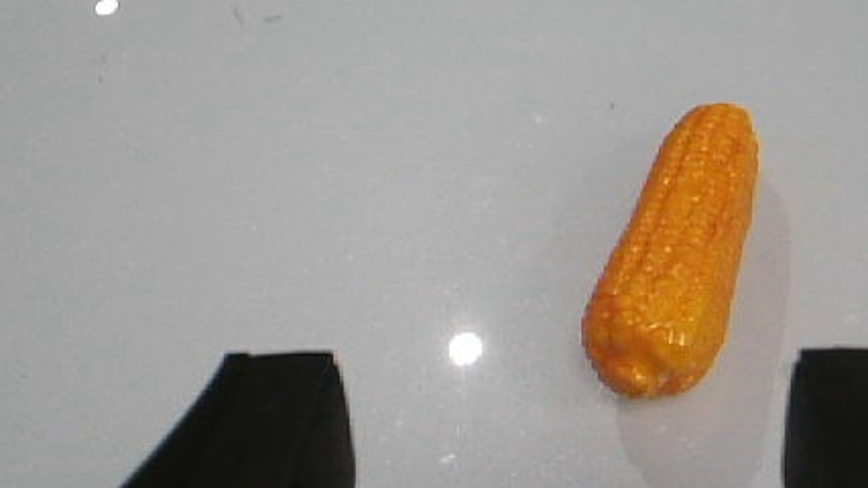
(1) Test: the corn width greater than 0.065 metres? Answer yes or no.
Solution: no
